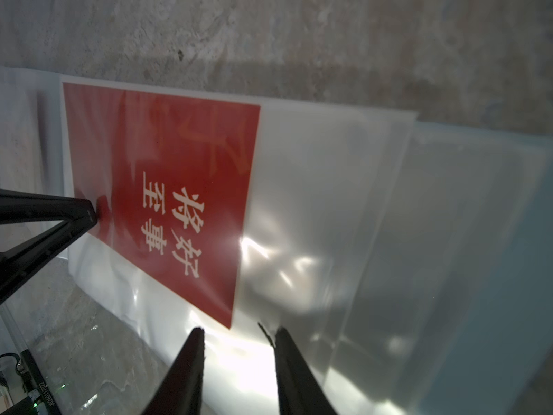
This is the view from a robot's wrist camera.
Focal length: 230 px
Operator: Less than 10 centimetres from the camera: is that where the spot at (506, 176) is?
(A) Yes (B) No
Robot: (A)
Operator: Less than 15 centimetres from the camera: is that where the spot at (50, 371) is?
(A) No (B) Yes
Robot: (A)
Operator: Less than 20 centimetres from the camera: is that where the spot at (346, 338) is?
(A) Yes (B) No
Robot: (A)
Operator: Less than 20 centimetres from the camera: is that where the spot at (347, 312) is?
(A) Yes (B) No
Robot: (A)
Operator: Less than 5 centimetres from the camera: is that where the spot at (413, 181) is?
(A) Yes (B) No
Robot: (B)
